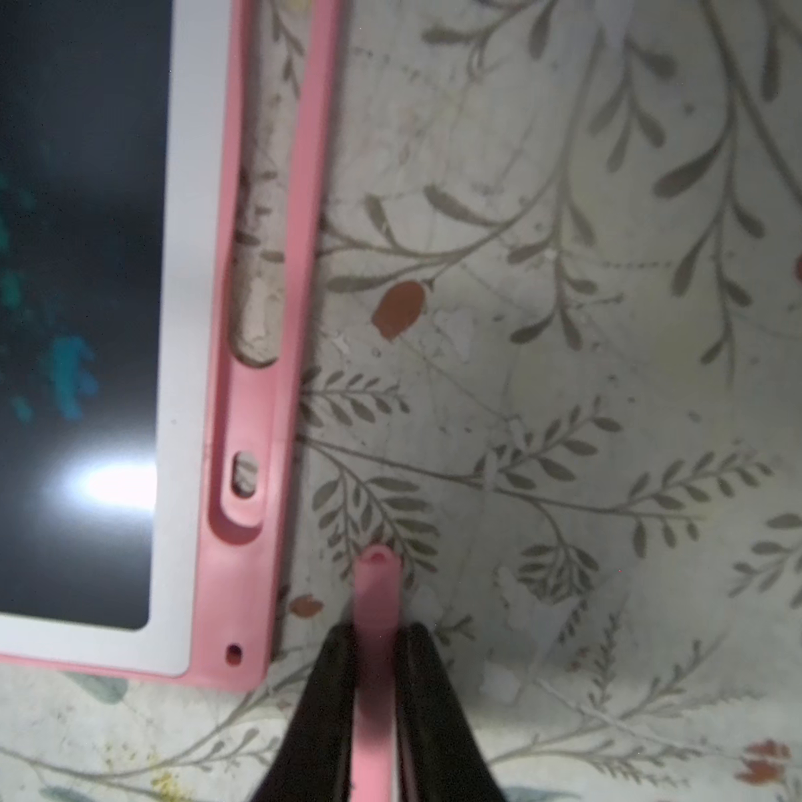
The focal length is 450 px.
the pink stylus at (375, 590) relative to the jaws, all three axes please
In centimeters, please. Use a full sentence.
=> The move that takes the tool tip to the pink stylus at (375, 590), in its own frame, is 0.2 centimetres left, 1.4 centimetres up and 0.2 centimetres forward.
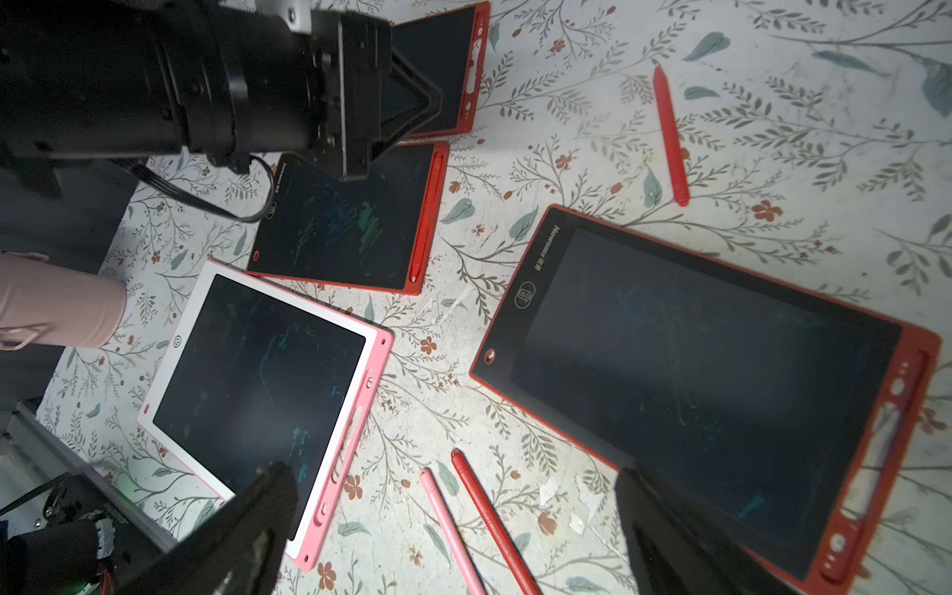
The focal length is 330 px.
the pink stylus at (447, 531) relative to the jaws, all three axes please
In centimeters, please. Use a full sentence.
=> The move that takes the tool tip to the pink stylus at (447, 531), in its own frame, is 1.1 centimetres left, 15.8 centimetres down and 7.8 centimetres forward.
